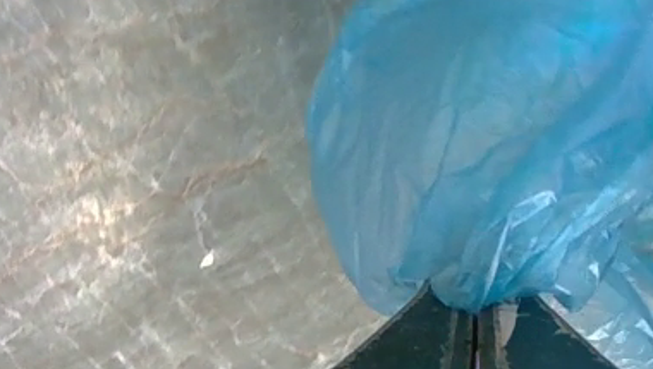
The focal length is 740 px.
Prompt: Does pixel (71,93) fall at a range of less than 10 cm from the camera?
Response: No

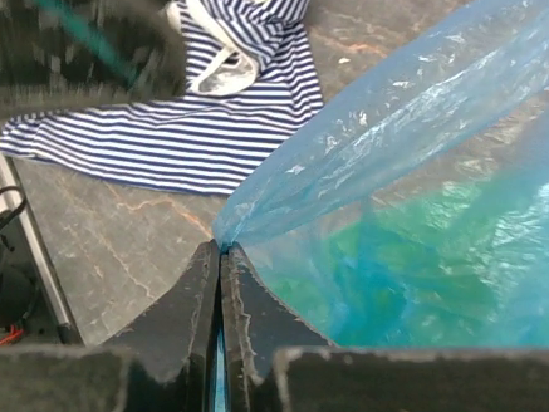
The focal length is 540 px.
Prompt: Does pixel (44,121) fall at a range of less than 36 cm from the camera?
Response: No

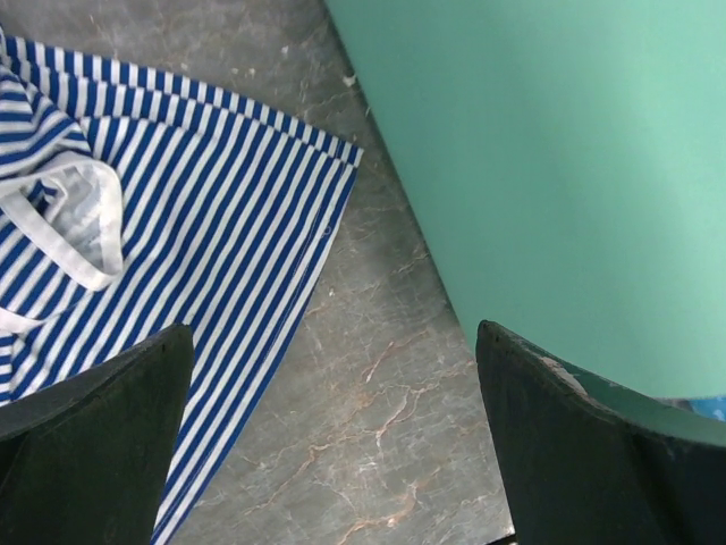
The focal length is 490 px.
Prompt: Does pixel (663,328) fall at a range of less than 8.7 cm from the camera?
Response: No

